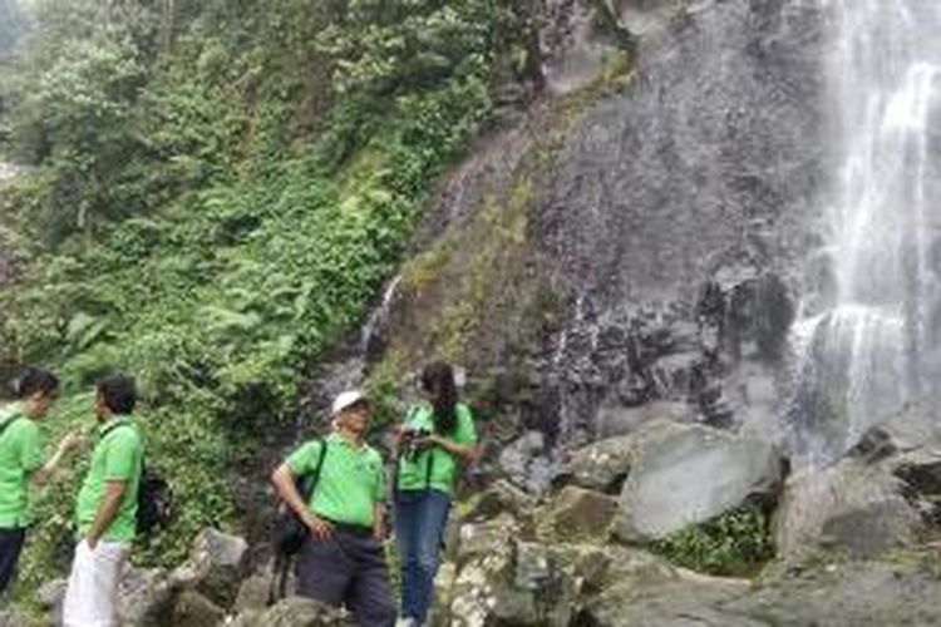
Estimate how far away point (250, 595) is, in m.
11.203
